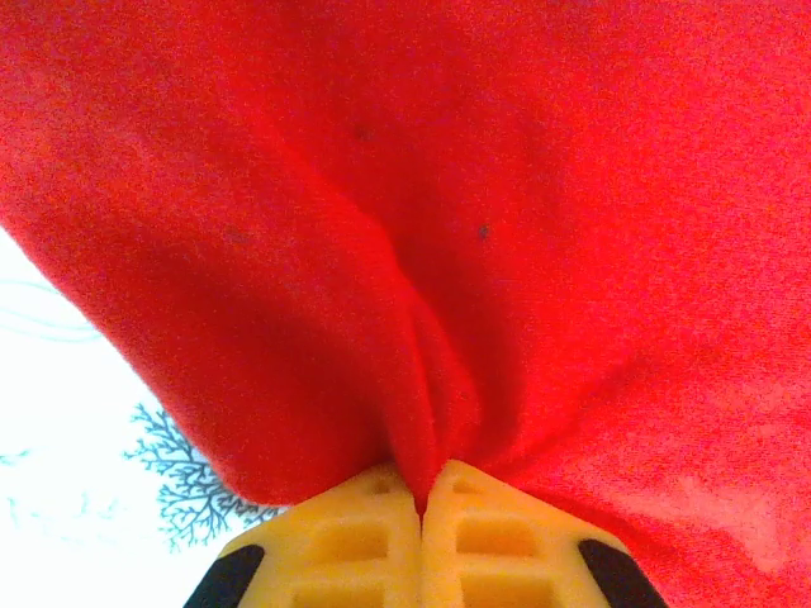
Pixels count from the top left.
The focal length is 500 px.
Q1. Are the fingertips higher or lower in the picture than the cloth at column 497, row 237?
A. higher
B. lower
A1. B.

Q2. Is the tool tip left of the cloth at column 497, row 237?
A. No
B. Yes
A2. B.

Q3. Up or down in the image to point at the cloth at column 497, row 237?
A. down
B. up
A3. B.

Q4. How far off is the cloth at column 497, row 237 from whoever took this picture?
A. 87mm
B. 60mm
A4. A.

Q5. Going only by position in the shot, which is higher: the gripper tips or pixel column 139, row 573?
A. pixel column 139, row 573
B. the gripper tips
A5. B.

